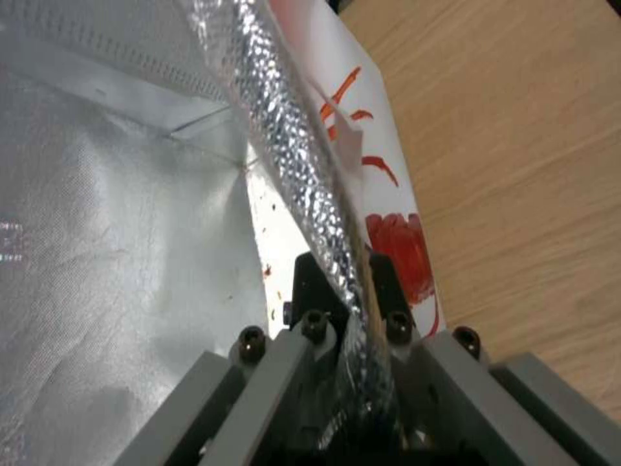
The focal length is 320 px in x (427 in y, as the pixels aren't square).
> What is the true 3D distance from the spot at <522, 329> to the spot at <424, 198> in inches?
5.6 inches
> What is the true 3D distance from the spot at <377, 28> to the spot at <519, 28> in inches?
8.2 inches
> What is the true 3D distance from the spot at <506, 193> to the spot at <546, 215> in inches?
1.5 inches
> Is the spot at <522, 329> at a shallower depth than the spot at <506, 193>? Yes or no?
Yes
> How far away from the viewer does the spot at <546, 215> sit in inches?
11.3 inches
> the depth at the spot at <519, 28> in inches?
14.2 inches
> Which one is more distant from the lens: the spot at <544, 252> or the spot at <424, 198>?
The spot at <424, 198>
